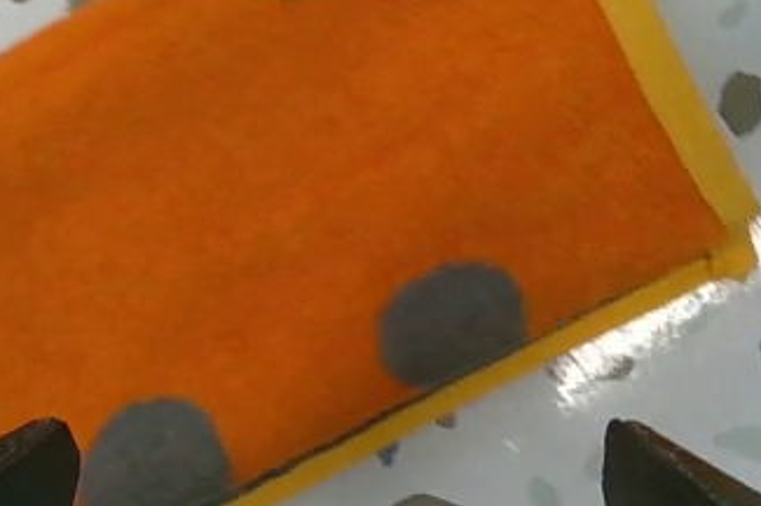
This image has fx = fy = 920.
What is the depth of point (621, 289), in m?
0.22
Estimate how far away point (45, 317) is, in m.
0.23
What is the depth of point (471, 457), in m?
0.24
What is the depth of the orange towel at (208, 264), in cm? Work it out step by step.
Physical span ≈ 12.9 cm
Endpoints: (82, 12), (316, 479)
Apparent span = √((316 − 82)² + (479 − 12)²) = 522 px
Distance = focal length × physical span / apparent span = 920 × 12.9 / 522 = 22.7 cm
